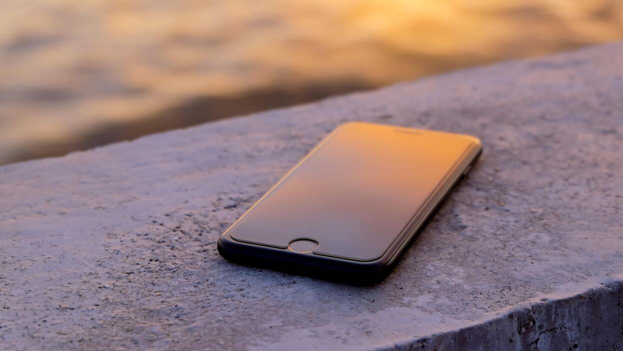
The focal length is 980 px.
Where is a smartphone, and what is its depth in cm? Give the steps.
Position in the image: (352, 203)
Endpoints: (232, 261), (479, 141)
Span in the image = √((479 - 232)² + (261 - 141)²) = 275 px
True span ≈ 11.5 cm
Distance from the camera = focal length × true span / span in the image = 980 × 11.5 / 275 = 41.0 cm
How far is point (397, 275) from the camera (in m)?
0.382
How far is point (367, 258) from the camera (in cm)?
37.0
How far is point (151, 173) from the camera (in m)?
0.471
